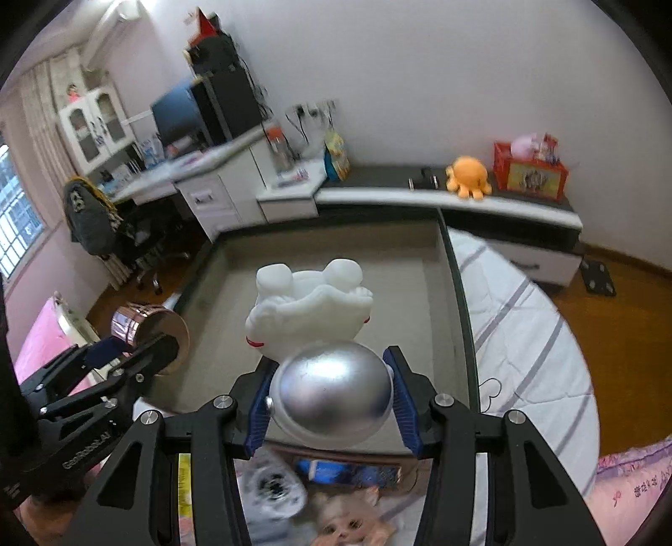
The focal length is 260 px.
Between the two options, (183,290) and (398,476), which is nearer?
(398,476)

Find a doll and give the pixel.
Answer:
(351, 519)

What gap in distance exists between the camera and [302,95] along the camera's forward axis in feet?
3.353

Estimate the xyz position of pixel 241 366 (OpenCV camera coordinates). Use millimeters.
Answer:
(-88, 78, 236)

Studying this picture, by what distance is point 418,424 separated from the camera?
6.8 cm

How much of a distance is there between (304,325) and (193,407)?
0.669 feet

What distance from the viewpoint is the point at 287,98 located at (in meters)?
1.052

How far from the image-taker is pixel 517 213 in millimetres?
756

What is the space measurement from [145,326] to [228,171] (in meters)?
1.042

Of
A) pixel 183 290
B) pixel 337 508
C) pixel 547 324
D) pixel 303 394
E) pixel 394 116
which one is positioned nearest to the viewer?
pixel 303 394

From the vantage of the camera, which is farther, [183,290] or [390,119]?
[390,119]

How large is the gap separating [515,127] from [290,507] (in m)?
1.387

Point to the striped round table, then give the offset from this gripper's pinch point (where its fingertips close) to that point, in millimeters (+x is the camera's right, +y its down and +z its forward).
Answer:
(525, 336), offset (177, 8, 57)

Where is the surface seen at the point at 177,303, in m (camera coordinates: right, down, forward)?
(-0.168, 0.017, 0.248)

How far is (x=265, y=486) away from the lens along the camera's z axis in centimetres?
13.0

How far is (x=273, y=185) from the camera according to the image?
119.0 centimetres

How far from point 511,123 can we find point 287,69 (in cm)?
109.1

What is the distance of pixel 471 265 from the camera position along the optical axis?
10.06 inches

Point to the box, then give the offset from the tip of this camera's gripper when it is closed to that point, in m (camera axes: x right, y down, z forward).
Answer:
[424,303], offset (0.090, -0.022, 0.111)

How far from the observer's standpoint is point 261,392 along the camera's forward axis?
0.084m
